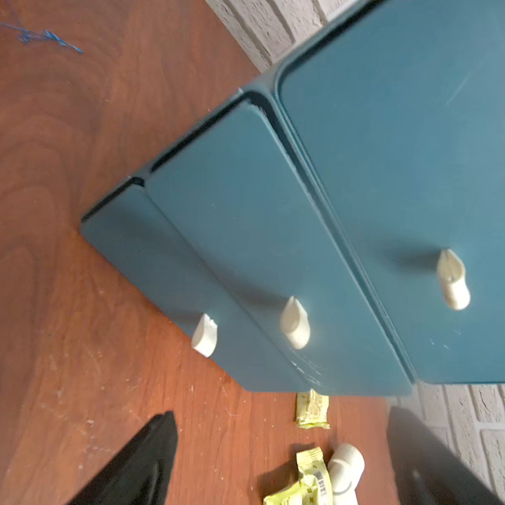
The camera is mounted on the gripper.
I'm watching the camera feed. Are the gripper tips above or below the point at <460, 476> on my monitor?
Above.
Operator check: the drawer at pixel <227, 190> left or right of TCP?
left
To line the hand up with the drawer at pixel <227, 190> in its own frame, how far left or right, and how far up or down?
25 millimetres to the left; 57 millimetres up.
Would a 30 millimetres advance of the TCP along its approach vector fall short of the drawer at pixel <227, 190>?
Yes.
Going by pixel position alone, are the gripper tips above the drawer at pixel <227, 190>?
No.
